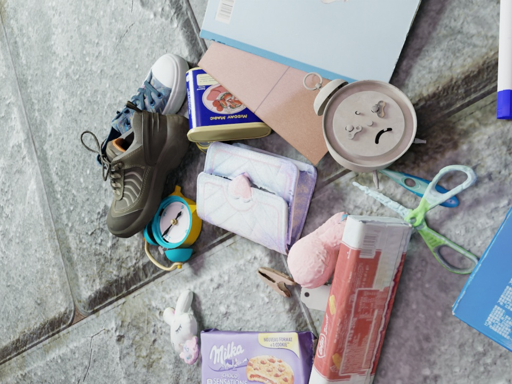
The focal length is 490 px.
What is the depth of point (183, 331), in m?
0.734
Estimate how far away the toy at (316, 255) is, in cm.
60.5
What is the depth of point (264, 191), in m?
0.647
